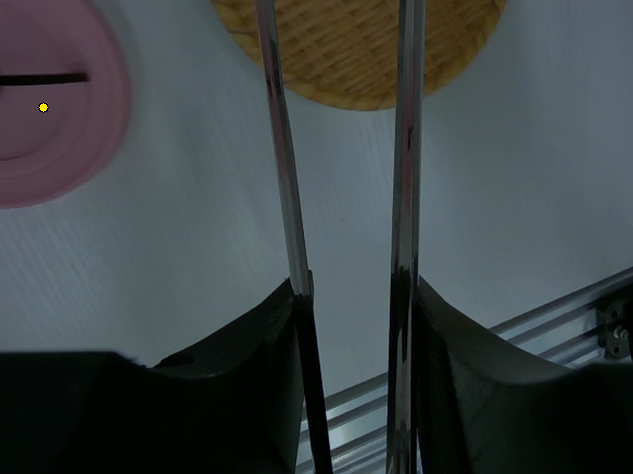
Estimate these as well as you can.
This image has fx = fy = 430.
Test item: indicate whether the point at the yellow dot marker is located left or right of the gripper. Left.
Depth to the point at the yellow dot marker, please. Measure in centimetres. 20.2cm.
